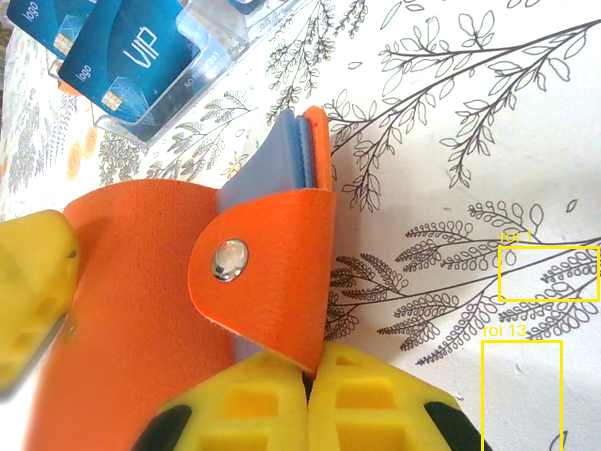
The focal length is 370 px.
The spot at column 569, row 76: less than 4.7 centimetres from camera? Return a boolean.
False
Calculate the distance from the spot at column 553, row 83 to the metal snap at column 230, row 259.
About 8.4 centimetres
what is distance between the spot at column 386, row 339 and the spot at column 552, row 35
About 8.7 centimetres
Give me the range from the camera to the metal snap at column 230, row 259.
About 8.0 centimetres
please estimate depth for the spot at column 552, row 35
About 8.5 centimetres
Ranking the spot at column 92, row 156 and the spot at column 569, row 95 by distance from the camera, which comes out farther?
The spot at column 92, row 156
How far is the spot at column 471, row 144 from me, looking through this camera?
About 9.5 centimetres
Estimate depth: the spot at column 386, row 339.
About 10.6 centimetres
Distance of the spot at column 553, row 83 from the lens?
About 8.4 centimetres
